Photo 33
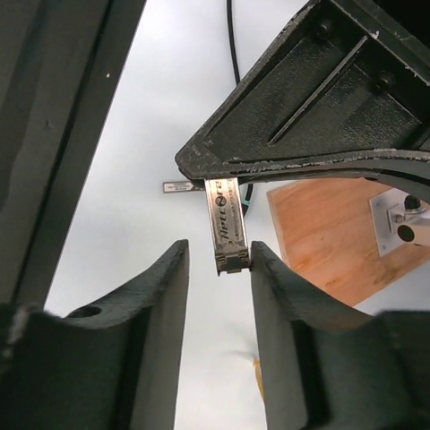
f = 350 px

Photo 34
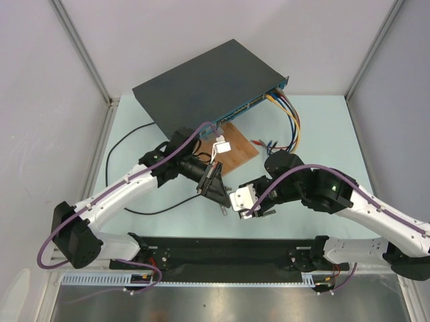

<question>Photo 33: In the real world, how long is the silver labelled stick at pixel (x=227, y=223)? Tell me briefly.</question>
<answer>close to 39 millimeters</answer>
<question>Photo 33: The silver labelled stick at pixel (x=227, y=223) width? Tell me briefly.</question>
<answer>Somewhere near 14 millimeters.</answer>
